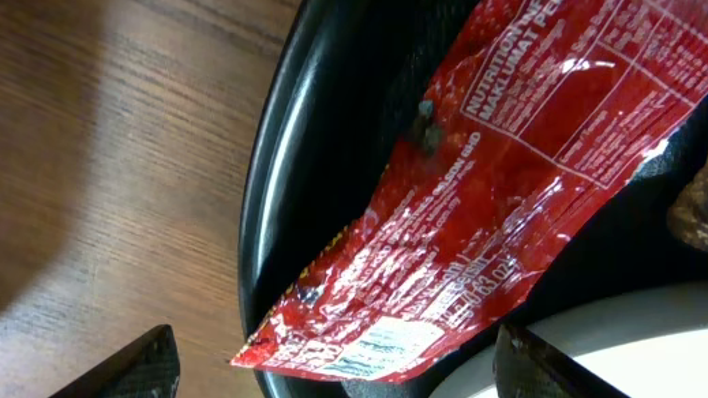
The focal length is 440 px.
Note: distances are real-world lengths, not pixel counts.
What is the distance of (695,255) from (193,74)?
12.3cm

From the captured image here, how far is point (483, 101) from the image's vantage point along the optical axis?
73 millimetres

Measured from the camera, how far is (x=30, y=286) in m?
0.145

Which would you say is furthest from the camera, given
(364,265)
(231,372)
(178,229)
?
(231,372)

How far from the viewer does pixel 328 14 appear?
7.0 centimetres

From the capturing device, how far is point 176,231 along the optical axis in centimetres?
12.5

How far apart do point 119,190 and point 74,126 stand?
0.066ft

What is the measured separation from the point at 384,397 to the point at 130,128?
106 mm

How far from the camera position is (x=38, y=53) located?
0.316ft

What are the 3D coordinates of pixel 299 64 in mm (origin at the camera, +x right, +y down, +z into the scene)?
(-9, -23, 74)

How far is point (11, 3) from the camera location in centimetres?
9.0

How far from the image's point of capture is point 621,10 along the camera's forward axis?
6.5 centimetres

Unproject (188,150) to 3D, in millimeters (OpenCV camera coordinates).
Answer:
(-41, -12, 109)

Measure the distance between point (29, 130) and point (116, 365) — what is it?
0.236ft

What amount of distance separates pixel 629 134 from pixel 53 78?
120mm

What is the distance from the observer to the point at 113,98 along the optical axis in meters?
0.102

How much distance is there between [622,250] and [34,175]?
0.153 metres

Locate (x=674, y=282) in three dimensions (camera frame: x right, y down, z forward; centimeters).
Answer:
(7.8, 2.0, 10.9)

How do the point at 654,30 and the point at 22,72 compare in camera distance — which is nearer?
the point at 654,30

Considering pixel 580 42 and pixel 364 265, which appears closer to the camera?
pixel 580 42

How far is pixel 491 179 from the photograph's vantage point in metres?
0.079

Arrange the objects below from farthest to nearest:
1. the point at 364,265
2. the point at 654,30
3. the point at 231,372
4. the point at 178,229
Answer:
the point at 231,372 → the point at 178,229 → the point at 364,265 → the point at 654,30

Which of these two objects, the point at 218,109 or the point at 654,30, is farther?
the point at 218,109
